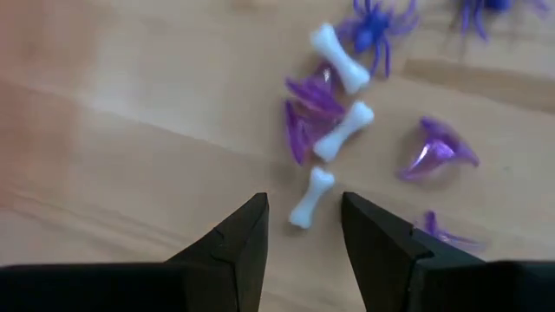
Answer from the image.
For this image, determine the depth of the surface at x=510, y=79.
3.7 inches
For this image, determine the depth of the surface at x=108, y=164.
5.2 inches
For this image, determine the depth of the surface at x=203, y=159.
4.8 inches
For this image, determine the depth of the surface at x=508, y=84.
3.7 inches
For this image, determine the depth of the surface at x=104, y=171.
5.2 inches
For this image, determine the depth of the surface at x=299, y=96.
4.2 inches
